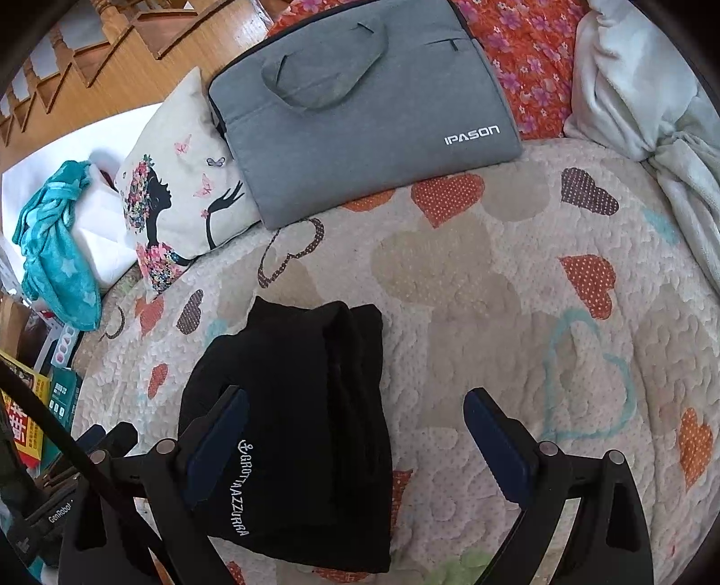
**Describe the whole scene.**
A robot gripper is open above a quilted cover patterned with hearts. A folded black cloth item with white lettering, a grey bag and a pillow decorated with a woman's silhouette and flowers rest on it. Around the edges are a turquoise cloth, a pale blanket, a red floral fabric and some wooden latticework.

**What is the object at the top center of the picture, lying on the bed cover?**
It is a grey laptop bag with a carrying handle.

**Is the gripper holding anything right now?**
No, its jaws are open and empty.

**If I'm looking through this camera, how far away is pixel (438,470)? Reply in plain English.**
The depth is 0.145 meters.

